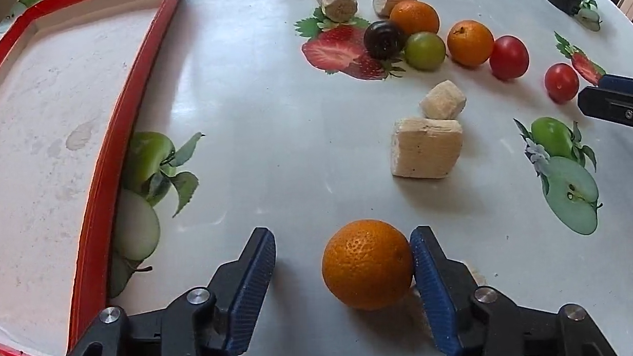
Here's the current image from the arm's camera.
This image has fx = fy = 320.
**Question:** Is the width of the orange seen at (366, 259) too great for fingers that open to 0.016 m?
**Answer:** yep

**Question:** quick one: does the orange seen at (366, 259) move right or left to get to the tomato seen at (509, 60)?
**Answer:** right

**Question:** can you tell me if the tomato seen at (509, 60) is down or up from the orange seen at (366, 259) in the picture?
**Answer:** up

